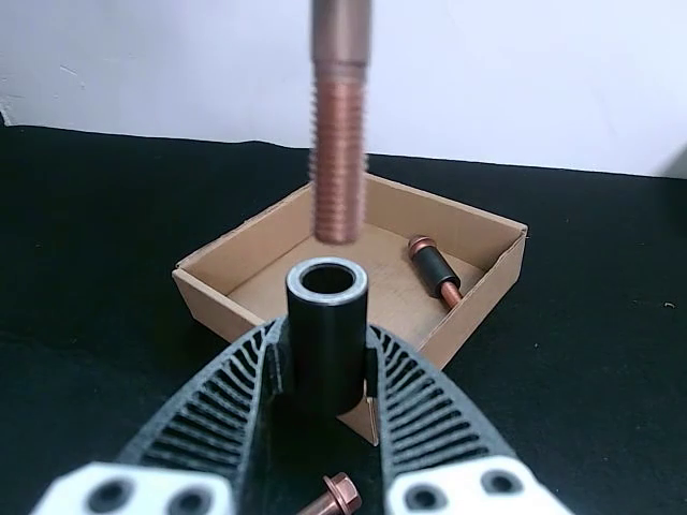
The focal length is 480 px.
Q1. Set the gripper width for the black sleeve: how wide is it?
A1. around 0.018 m

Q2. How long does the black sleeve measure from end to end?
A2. around 0.042 m

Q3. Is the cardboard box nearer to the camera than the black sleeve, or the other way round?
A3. the black sleeve

